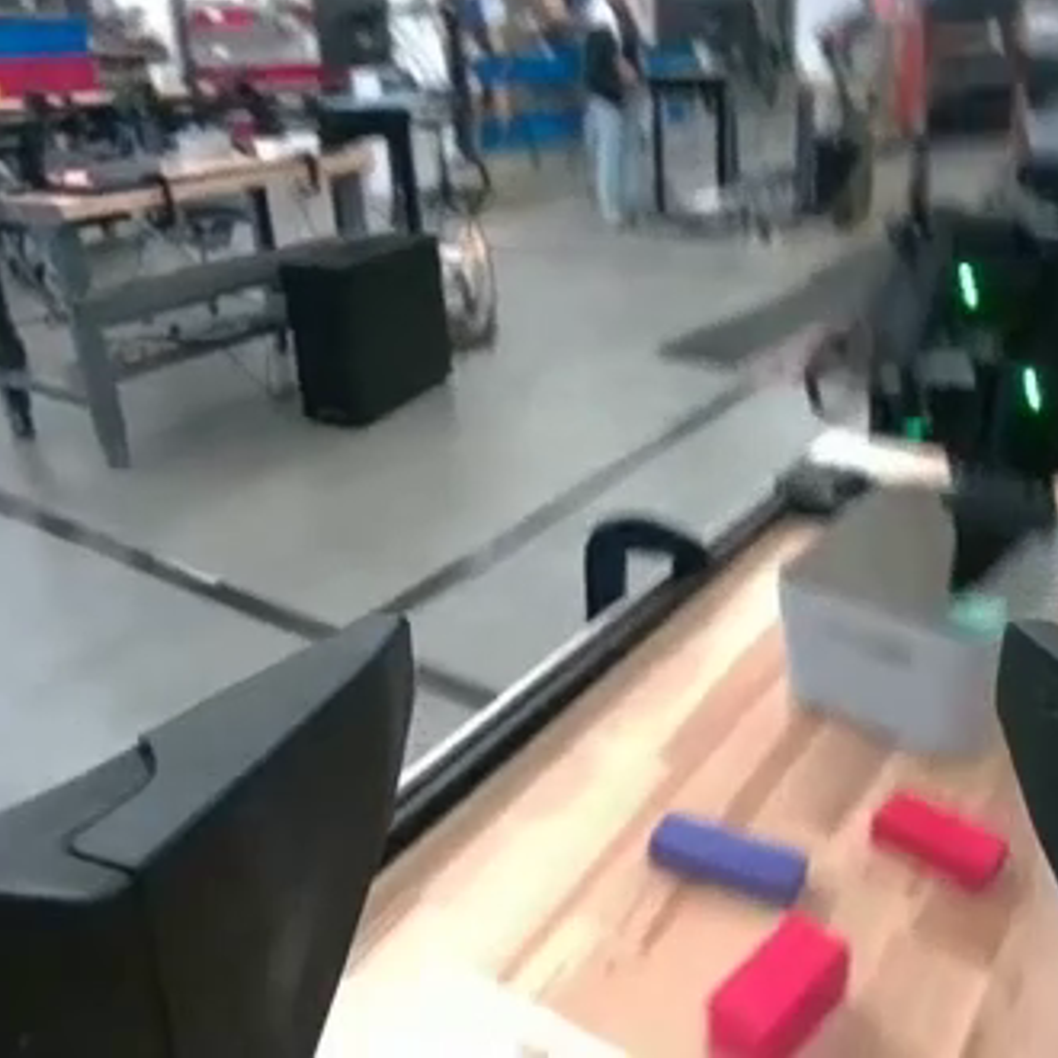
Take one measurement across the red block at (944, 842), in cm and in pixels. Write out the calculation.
True size ≈ 6.3 cm
Edge pixels: (879, 808), (998, 870)
Size in the image = sqrt((998 - 879)^2 + (870 - 808)^2) = 134 px
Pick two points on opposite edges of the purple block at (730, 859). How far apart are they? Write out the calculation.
True size ≈ 7.5 cm
Edge pixels: (656, 835), (803, 883)
Size in the image = sqrt((803 - 656)^2 + (883 - 835)^2) = 155 px
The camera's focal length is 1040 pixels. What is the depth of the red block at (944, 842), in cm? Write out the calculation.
Depth = focal length * true size / size in the image = 1040 * 6.3 / 134 = 48.9 cm
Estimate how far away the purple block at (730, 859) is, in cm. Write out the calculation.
Depth = focal length * true size / size in the image = 1040 * 7.5 / 155 = 50.3 cm
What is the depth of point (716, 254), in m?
5.461
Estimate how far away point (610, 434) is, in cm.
344.7
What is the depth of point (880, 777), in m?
0.572
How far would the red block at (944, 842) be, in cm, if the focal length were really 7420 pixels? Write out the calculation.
Depth = focal length * true size / size in the image = 7420 * 6.3 / 134 = 348.9 cm
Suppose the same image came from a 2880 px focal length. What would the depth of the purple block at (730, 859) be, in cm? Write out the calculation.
Depth = focal length * true size / size in the image = 2880 * 7.5 / 155 = 139.4 cm
